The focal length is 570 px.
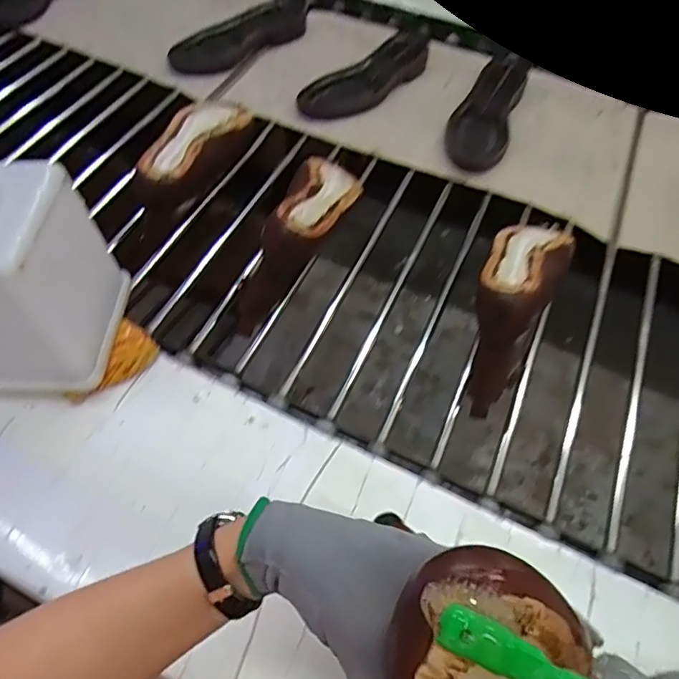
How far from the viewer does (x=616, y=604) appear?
470mm

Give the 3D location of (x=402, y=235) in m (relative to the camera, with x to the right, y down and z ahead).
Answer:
(0.101, -0.169, 0.915)

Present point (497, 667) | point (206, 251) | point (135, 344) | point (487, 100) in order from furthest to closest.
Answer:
point (487, 100) → point (206, 251) → point (135, 344) → point (497, 667)

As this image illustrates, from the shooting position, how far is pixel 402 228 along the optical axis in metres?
0.910

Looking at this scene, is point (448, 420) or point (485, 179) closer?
point (448, 420)

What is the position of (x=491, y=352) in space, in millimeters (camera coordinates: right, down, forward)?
(153, 13, 569)

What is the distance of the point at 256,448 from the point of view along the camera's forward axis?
533mm

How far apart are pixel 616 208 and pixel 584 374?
0.992ft

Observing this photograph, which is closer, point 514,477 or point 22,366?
point 22,366

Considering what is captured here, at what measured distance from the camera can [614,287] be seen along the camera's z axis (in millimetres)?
768

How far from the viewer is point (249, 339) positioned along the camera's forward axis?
0.646 meters

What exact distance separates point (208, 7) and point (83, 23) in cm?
24.7

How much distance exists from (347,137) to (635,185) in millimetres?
439

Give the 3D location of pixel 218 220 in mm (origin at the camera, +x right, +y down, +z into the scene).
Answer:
(-162, -158, 756)

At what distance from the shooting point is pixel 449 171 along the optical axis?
0.859 meters

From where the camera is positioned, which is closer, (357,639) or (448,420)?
(357,639)

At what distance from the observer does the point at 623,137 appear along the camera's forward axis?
0.909 metres

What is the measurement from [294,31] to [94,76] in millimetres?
370

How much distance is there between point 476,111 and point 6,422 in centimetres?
78.6

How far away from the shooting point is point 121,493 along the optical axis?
50.5 centimetres

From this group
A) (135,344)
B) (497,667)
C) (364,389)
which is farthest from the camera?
(364,389)

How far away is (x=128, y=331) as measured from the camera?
576 mm

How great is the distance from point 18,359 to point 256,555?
32.7 cm
